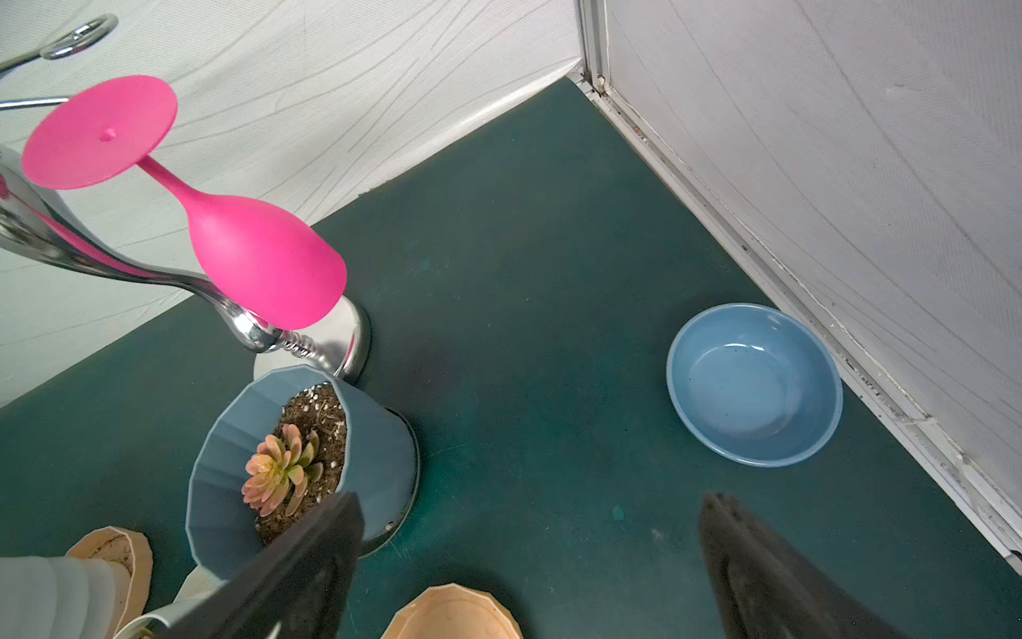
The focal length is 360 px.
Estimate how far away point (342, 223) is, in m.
0.538
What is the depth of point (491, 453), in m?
0.351
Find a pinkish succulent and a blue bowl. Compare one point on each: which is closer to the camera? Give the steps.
Pinkish succulent: pixel (282, 467), depth ≈ 27.8 cm
Blue bowl: pixel (753, 382), depth ≈ 30.9 cm
Depths: 27.8 < 30.9
Answer: pinkish succulent
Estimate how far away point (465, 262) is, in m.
0.452
